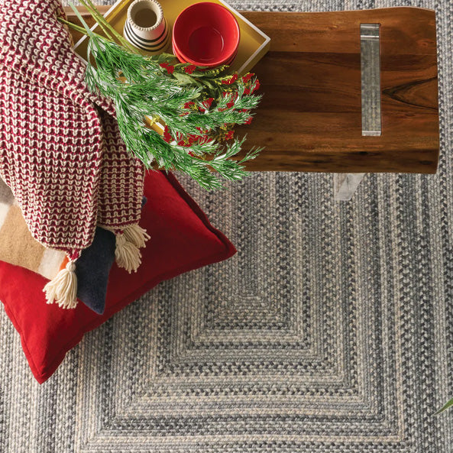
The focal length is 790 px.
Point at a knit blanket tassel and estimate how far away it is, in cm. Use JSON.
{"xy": [130, 247], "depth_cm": 194.5}
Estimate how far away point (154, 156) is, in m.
1.617
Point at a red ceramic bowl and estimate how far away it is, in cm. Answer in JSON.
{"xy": [185, 61], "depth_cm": 174.3}
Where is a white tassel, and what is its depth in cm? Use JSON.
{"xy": [63, 287], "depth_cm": 189.8}
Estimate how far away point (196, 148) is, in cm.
161.6
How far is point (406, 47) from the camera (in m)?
1.846
